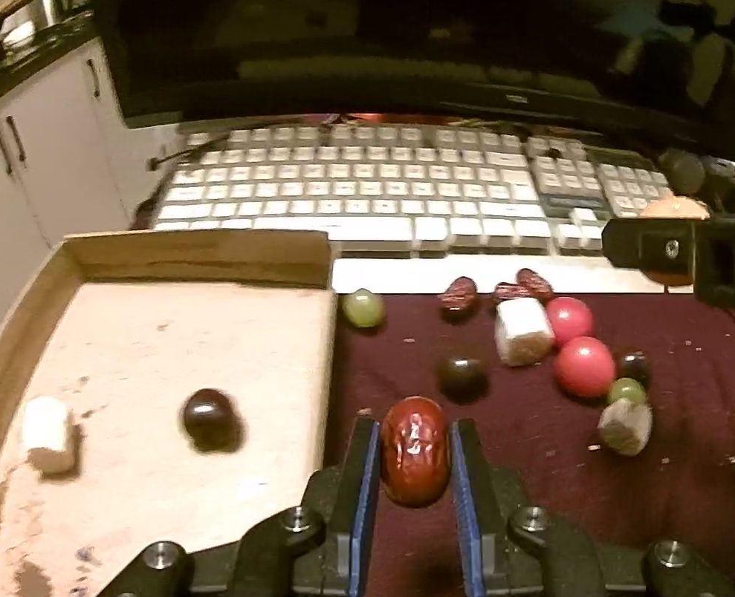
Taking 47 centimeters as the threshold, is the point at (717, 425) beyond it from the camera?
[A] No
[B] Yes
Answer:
A
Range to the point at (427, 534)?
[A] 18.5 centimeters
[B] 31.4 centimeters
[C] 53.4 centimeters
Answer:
A
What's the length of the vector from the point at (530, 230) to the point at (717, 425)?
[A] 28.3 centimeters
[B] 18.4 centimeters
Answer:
B
